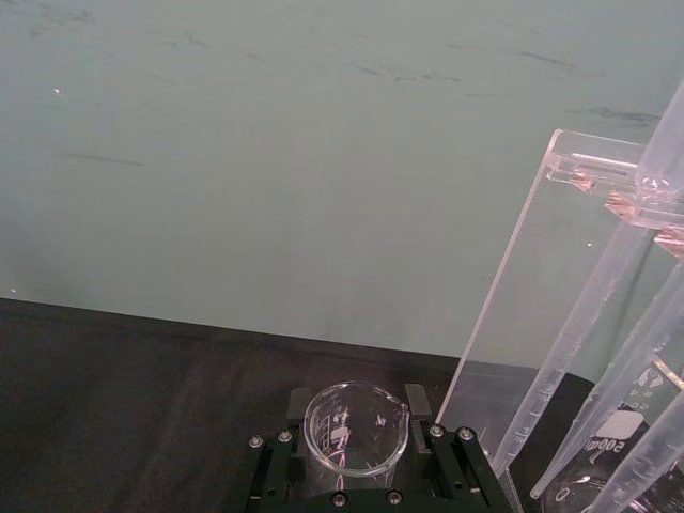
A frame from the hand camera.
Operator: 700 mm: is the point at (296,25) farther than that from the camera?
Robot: No.
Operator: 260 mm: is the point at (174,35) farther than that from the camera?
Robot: Yes.
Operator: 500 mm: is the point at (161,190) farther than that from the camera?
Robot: Yes.
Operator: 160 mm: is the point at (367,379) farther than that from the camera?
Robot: Yes.
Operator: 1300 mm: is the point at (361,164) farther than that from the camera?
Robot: No.
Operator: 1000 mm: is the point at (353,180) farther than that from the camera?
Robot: No.
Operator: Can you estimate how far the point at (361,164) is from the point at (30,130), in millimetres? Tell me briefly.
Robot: ~474 mm
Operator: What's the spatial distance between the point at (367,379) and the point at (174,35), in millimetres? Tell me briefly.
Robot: Looks like 495 mm.
